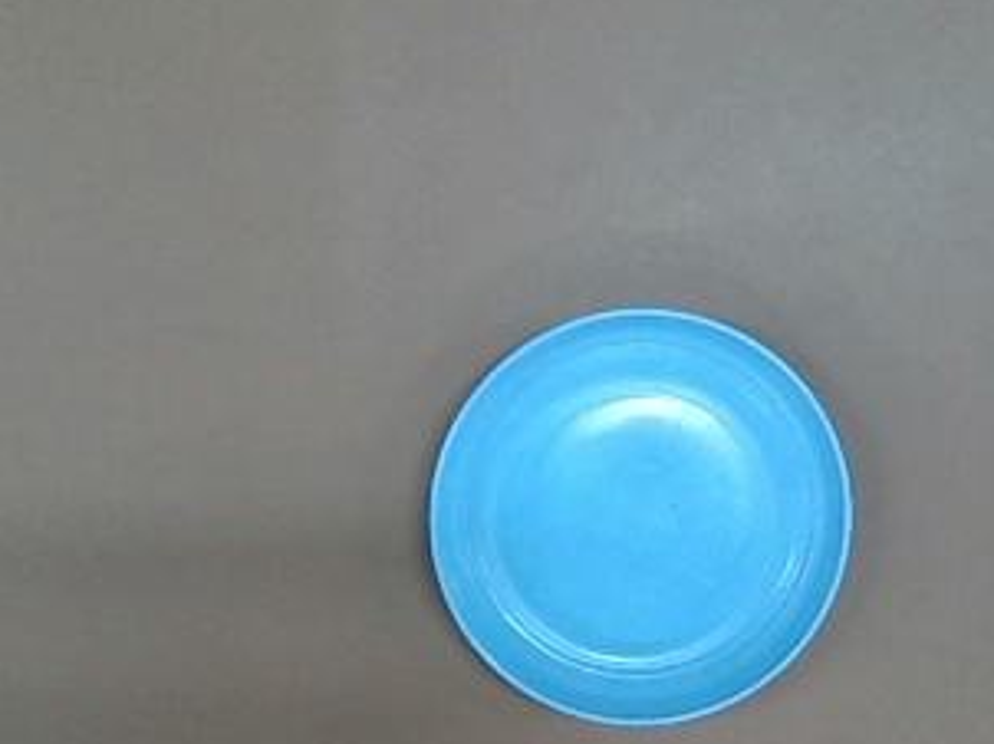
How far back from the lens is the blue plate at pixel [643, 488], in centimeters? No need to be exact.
62
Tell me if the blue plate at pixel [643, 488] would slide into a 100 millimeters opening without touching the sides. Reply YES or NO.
NO
